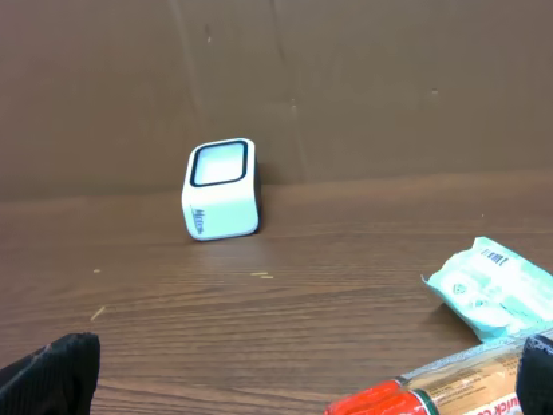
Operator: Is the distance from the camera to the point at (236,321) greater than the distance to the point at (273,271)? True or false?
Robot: False
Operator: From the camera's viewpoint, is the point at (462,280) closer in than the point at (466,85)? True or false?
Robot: True
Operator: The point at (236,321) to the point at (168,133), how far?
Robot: I'd say 0.392 m.
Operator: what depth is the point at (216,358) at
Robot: Somewhere near 0.363 m.
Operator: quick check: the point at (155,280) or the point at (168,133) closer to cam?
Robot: Should be the point at (155,280).
